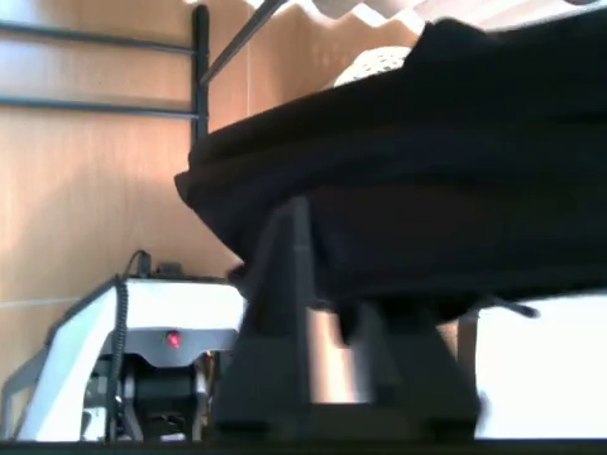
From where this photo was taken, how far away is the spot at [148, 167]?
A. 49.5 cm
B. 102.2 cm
B
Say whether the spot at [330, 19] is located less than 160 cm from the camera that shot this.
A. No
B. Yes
B
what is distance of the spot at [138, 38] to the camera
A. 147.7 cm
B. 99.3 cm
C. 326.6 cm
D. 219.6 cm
B
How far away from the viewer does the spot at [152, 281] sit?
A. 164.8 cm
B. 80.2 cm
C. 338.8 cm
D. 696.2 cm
B
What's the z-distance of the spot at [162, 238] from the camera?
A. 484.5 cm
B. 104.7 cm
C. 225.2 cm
B
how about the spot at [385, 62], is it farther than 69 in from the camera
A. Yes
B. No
B
